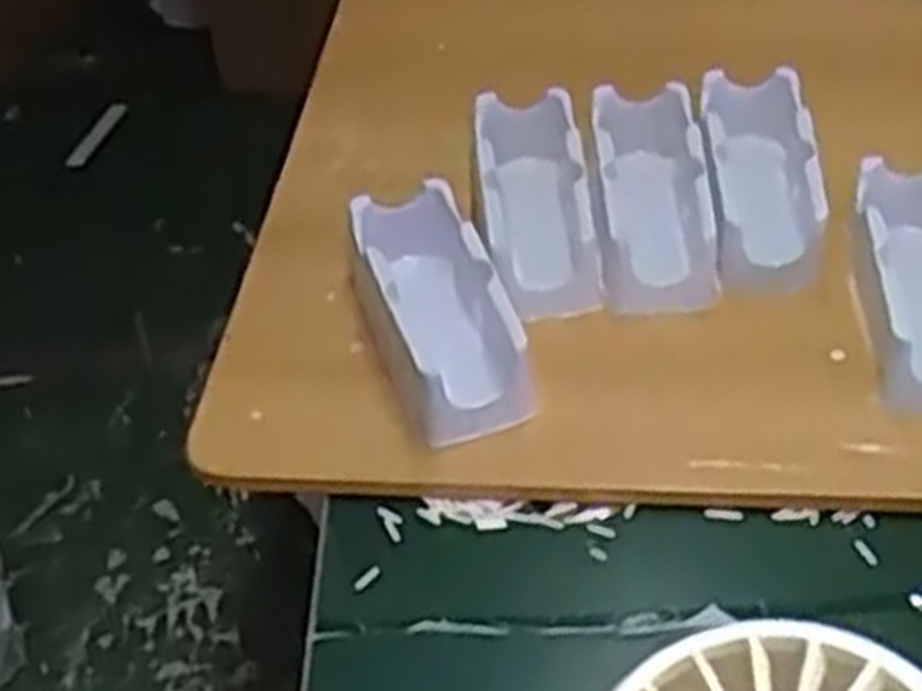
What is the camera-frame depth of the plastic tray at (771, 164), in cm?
86.0
